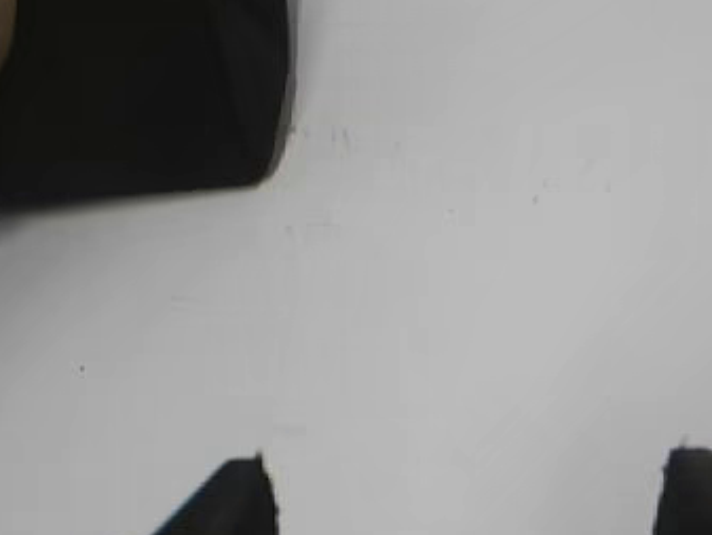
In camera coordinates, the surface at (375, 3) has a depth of 52.7 centimetres.
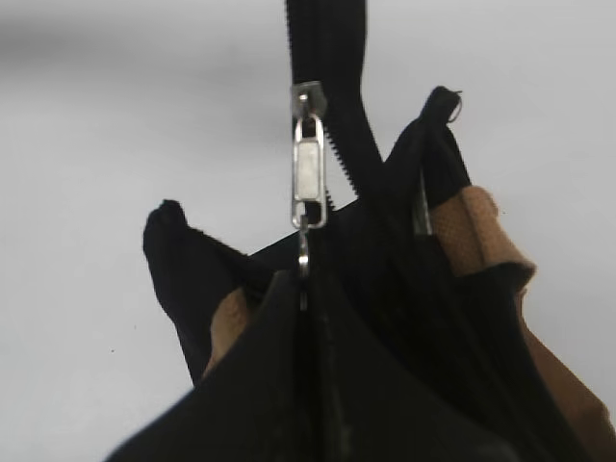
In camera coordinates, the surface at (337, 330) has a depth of 9.0 centimetres.
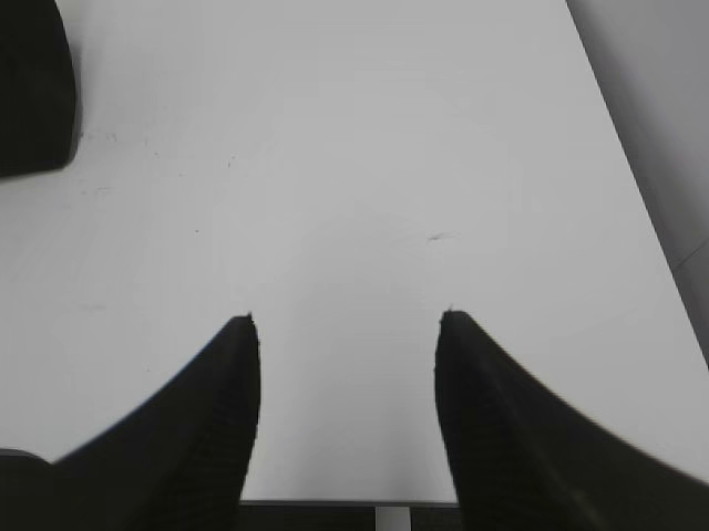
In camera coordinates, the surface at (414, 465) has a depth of 31.5 centimetres.
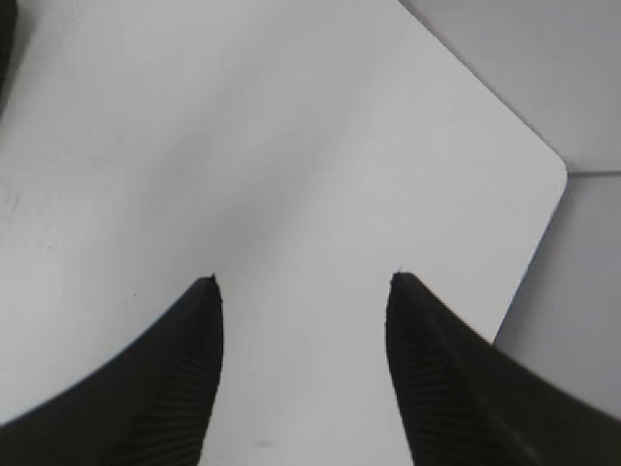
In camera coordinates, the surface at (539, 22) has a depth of 38.0 centimetres.
